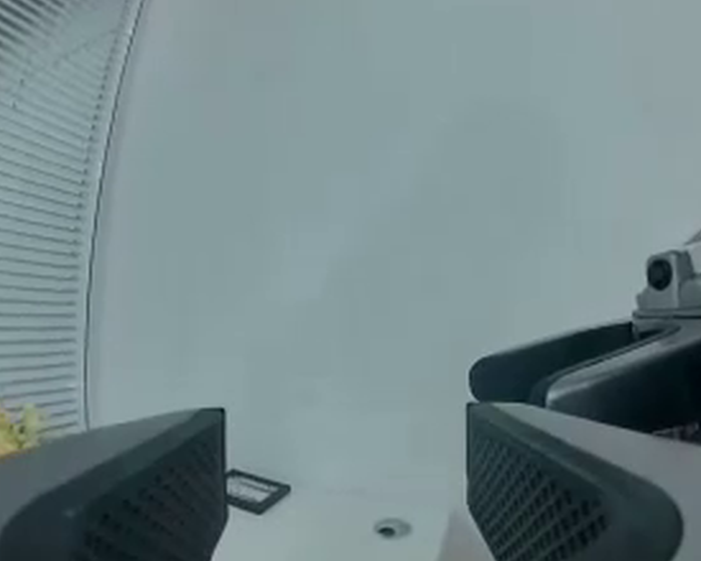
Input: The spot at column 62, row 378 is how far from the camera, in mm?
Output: 662mm
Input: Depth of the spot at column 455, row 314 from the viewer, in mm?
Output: 750mm
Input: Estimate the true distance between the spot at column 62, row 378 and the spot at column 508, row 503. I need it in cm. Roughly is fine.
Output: 85cm
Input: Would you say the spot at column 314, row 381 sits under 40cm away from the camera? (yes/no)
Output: no
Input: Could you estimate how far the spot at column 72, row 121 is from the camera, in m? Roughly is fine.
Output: 0.64m
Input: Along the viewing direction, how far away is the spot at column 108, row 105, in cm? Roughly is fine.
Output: 70cm
